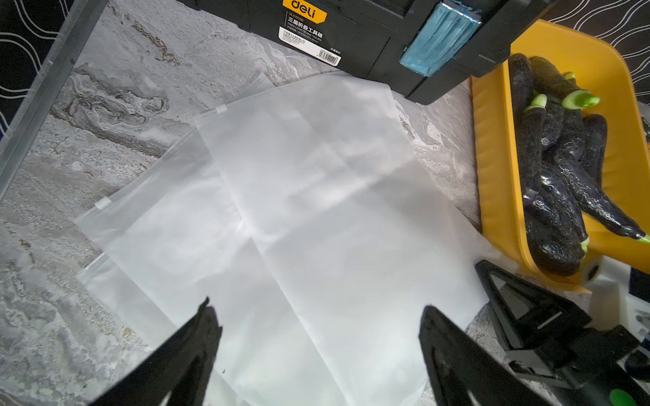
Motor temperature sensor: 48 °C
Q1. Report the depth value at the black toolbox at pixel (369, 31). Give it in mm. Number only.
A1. 245

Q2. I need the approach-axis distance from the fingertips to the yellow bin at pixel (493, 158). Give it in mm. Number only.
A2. 231

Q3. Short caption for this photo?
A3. Gripper above items on a marbled surface

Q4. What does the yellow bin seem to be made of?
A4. It seems to be made of plastic.

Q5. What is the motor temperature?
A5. The motor temperature is 48 °C.

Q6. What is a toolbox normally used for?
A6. Storing and carrying tools

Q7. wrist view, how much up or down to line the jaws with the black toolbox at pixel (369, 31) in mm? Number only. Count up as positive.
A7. 123

